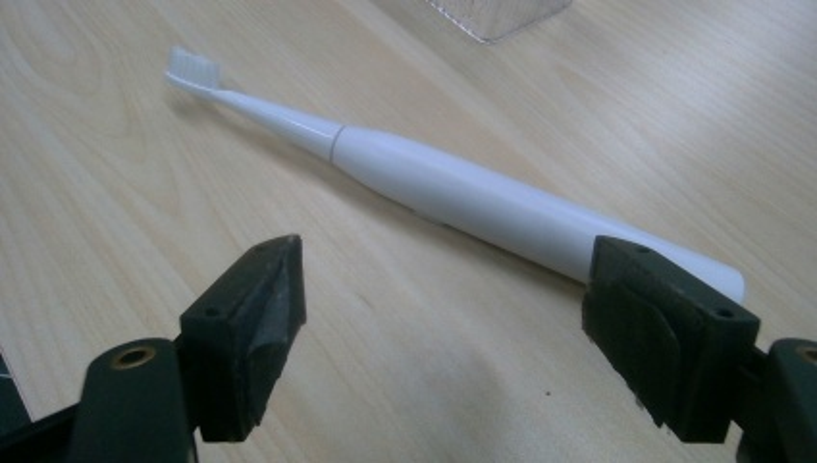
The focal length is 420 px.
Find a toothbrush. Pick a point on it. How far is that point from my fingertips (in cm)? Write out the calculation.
Where the fingertips would meet: pixel (440, 255), depth ≈ 11.2 cm
Toothbrush: pixel (457, 193), depth ≈ 15.0 cm
Forward = object depth - fingertip depth = 15.0 - 11.2 = 3.8 cm
Right of the fingertips ≈ 0.9 cm
Down from the fingertips ≈ -2.0 cm
Distance = √(forward² + right² + down²) = √(3.8² + 0.9² + (-2.0)²) = 4.4 cm
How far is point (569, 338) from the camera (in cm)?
14.8
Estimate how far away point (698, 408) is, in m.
0.068
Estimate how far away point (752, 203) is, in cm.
19.0
